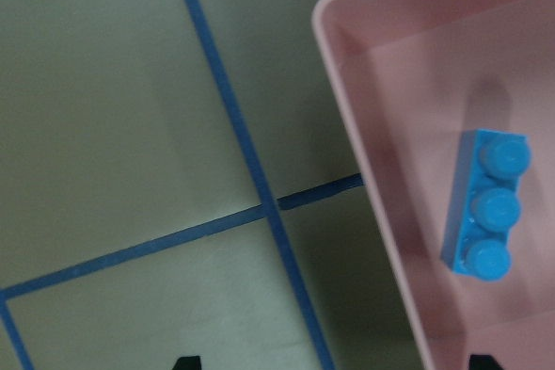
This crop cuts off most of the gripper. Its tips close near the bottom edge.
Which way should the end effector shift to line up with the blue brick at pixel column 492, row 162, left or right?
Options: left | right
right
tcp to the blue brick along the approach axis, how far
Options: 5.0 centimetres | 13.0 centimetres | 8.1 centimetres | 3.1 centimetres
13.0 centimetres
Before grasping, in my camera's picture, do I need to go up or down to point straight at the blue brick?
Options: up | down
up
